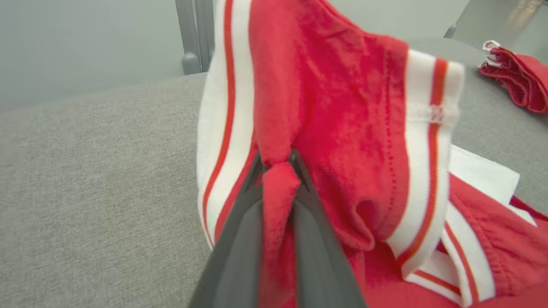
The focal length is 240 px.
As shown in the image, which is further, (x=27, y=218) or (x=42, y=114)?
(x=42, y=114)

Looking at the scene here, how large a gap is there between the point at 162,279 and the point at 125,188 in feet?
0.255

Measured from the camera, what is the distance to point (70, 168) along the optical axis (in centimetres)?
19.2

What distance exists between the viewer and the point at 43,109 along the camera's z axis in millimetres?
243

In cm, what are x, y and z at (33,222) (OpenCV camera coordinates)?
(-16.8, 4.9, 16.1)

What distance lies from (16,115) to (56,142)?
0.078m

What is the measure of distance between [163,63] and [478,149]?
0.593m

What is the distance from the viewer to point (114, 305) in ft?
0.455

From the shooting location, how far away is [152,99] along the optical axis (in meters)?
0.265

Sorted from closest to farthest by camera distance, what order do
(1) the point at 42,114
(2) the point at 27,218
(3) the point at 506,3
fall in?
(2) the point at 27,218 → (1) the point at 42,114 → (3) the point at 506,3

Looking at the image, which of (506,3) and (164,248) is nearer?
(164,248)

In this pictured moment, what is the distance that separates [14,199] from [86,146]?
0.062 metres

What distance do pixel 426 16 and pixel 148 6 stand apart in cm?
88.5

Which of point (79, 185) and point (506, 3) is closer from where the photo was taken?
point (79, 185)

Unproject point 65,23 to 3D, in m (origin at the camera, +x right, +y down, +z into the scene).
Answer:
(-0.379, -0.238, 0.408)

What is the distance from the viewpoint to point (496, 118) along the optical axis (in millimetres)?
307

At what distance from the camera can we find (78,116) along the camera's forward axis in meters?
0.237

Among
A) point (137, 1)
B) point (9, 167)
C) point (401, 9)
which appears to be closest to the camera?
point (9, 167)

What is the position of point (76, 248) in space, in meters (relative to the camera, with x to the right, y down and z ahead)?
(-0.129, 0.062, 0.154)

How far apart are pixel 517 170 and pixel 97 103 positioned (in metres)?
0.459

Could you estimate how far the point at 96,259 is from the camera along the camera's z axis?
152mm

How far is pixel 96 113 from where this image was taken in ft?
0.794

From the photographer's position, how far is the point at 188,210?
0.179 metres
